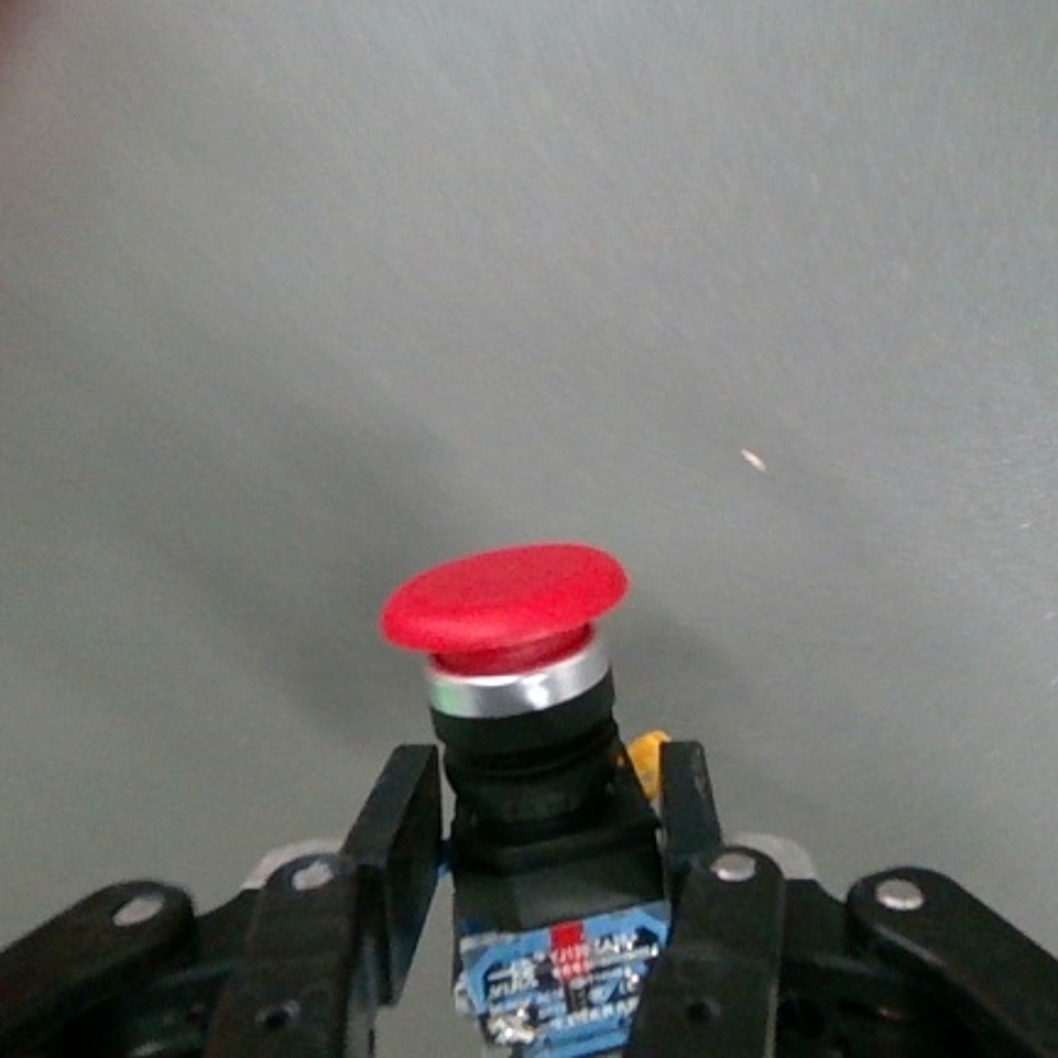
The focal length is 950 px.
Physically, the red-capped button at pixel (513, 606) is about 3.8 centimetres in length.
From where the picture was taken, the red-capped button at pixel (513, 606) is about 14.3 centimetres away.
